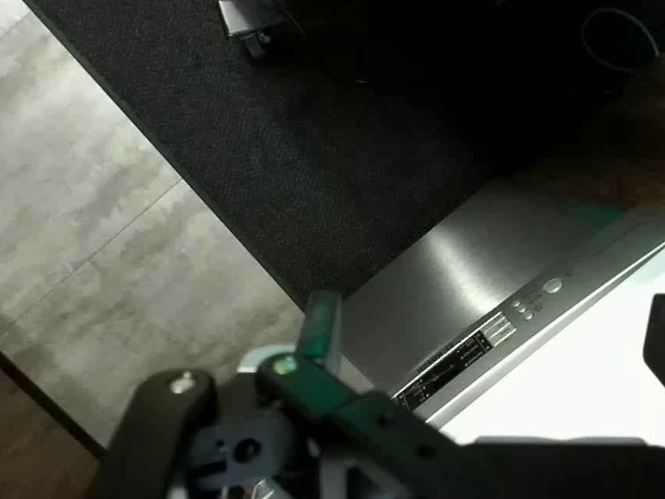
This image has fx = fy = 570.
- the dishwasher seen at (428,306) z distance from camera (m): 0.9
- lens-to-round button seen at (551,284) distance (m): 0.6
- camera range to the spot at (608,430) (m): 0.5
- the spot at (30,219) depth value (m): 1.5
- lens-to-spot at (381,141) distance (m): 1.4
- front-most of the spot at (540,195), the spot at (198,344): spot at (540,195)
